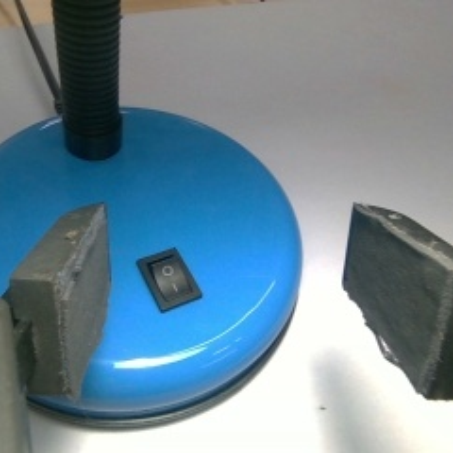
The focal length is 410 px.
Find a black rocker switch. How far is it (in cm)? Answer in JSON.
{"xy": [170, 284], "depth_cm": 13.5}
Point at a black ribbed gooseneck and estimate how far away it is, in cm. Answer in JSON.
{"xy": [82, 72], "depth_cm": 14.3}
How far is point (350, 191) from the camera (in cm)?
21.1
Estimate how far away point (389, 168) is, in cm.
22.6
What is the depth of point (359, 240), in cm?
9.7
